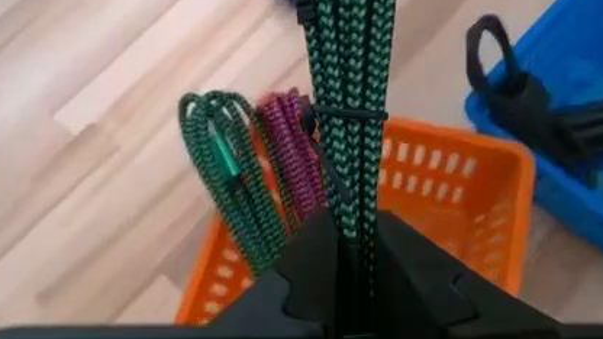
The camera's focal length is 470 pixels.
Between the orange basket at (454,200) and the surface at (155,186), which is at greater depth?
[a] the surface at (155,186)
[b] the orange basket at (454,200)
[a]

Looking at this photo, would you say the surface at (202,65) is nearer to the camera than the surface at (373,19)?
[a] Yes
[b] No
[b]

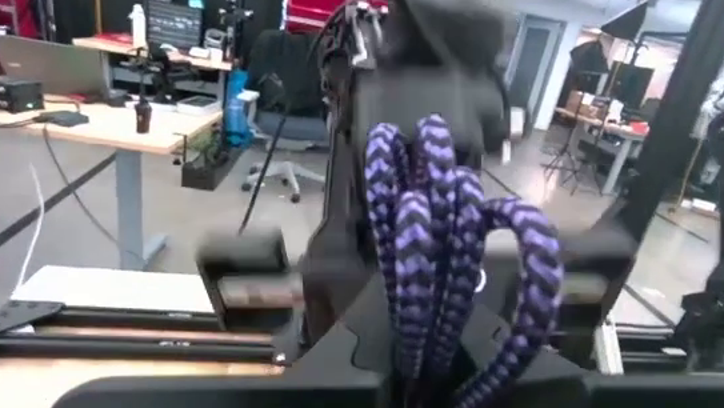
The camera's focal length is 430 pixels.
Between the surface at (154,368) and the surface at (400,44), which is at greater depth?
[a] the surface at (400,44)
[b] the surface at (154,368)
[b]

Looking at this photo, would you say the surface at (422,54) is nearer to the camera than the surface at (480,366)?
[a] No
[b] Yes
[a]

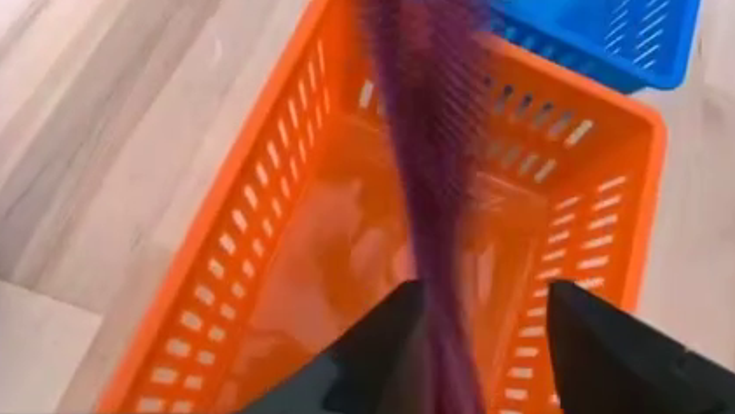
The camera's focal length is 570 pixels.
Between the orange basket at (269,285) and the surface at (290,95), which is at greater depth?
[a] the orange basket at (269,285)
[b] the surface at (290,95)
[a]

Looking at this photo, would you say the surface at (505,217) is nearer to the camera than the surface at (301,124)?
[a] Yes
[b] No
[b]

